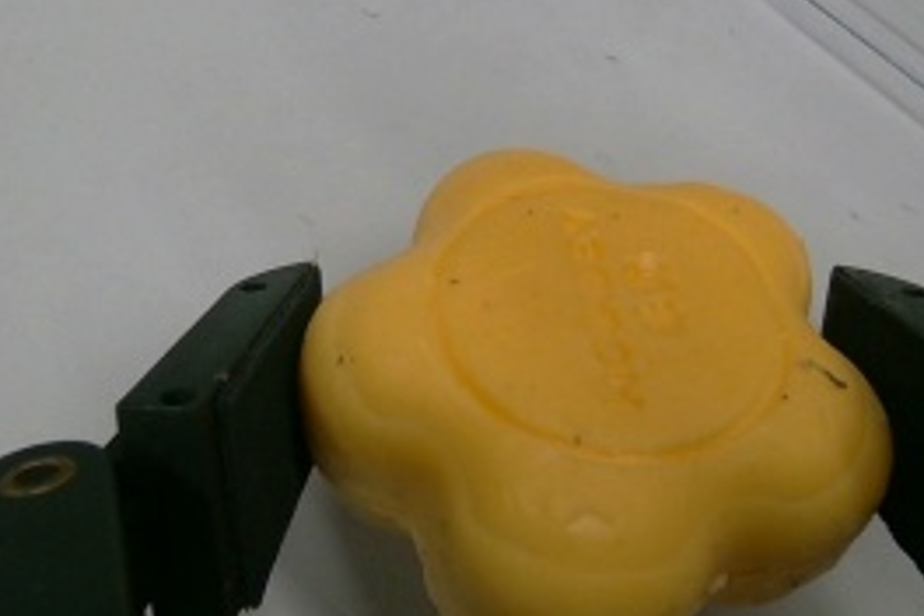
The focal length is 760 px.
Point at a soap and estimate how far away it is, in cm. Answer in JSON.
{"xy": [589, 400], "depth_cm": 7.0}
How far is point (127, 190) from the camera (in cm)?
12.8
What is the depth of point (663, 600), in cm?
6.8
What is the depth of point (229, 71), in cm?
14.0
